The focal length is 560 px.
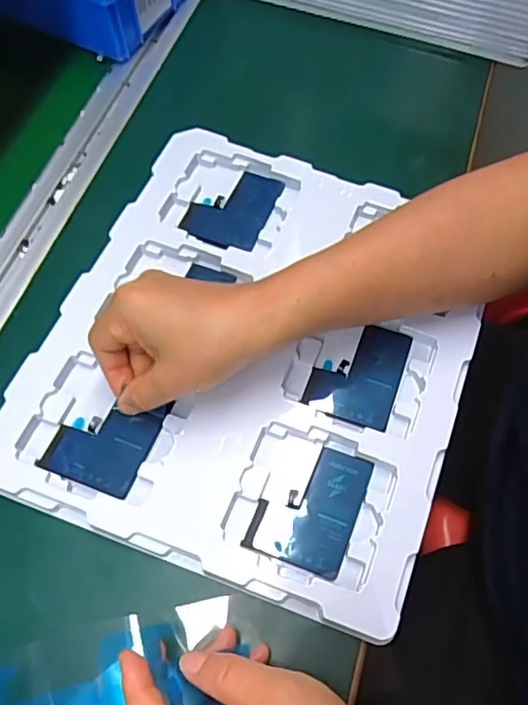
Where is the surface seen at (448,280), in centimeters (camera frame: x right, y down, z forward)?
(11.7, -4.3, 34.9)

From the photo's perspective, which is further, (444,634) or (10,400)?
(444,634)

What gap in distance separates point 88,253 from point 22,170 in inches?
8.76

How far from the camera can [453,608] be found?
0.510 meters

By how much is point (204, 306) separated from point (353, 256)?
0.094 meters

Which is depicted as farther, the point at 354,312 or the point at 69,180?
the point at 69,180

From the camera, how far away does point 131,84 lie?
55.8cm

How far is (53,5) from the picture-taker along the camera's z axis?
533 millimetres

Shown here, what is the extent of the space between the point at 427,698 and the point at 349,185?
437 millimetres

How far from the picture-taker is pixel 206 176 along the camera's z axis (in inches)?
18.93

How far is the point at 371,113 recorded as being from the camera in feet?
2.095

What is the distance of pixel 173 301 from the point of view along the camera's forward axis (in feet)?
1.070

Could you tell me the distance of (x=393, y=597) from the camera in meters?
0.313

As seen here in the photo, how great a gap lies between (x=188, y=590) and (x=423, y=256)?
0.244 metres

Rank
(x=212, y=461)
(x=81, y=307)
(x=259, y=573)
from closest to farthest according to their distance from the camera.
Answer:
(x=259, y=573)
(x=212, y=461)
(x=81, y=307)

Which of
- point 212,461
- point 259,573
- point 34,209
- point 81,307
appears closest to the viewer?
point 259,573

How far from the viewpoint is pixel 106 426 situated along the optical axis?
377 millimetres

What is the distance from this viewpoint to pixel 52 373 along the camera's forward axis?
1.274 ft

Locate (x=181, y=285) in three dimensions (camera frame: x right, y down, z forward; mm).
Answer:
(-47, -37, 341)

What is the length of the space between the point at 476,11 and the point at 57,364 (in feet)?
1.586

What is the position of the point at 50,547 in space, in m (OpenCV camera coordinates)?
(-0.128, 0.121, 0.346)

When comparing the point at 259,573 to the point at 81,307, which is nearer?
the point at 259,573

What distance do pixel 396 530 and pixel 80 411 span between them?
0.218 m
